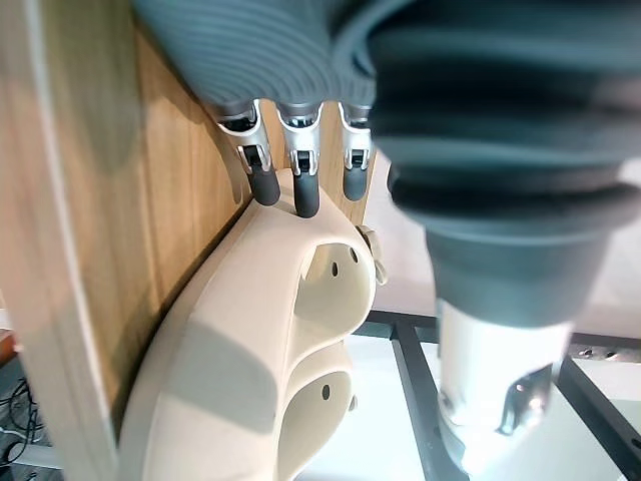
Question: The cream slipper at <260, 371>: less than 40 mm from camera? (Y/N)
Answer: N.

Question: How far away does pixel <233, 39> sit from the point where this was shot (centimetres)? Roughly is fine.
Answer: 5 cm.

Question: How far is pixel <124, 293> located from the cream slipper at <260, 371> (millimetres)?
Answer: 32 mm.

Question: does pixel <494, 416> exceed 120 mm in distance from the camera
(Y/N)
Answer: N.

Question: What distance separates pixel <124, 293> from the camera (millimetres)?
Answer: 61 mm.

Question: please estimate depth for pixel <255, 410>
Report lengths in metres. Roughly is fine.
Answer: 0.06 m.

